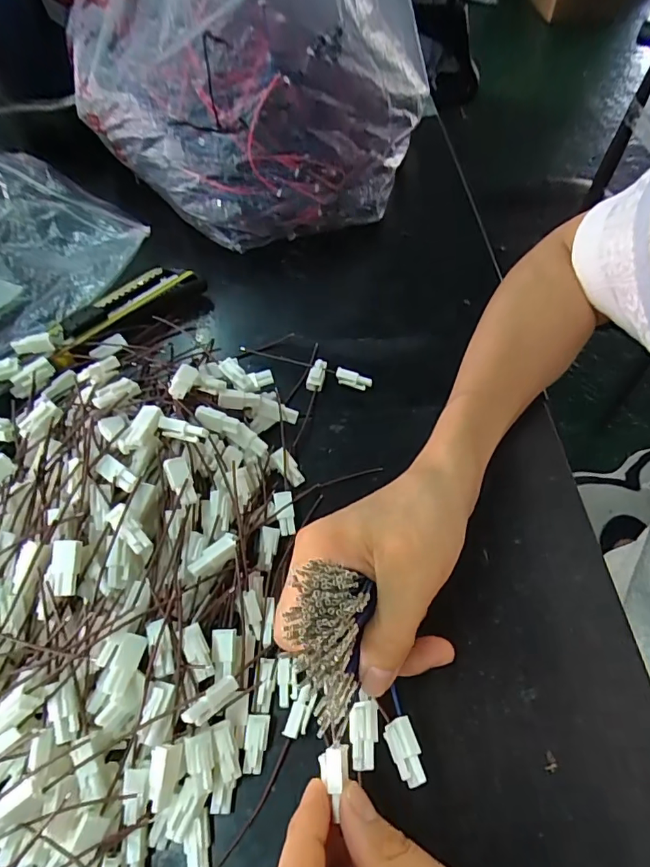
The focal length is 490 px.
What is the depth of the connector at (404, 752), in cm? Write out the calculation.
Opposite edges: (393, 719), (419, 787)
Real span ≈ 3.0 cm
Span in the image = sqrt((419 - 393)^2 + (787 - 719)^2) = 73 px
Depth = focal length * real span / span in the image = 490 * 3.0 / 73 = 20.1 cm
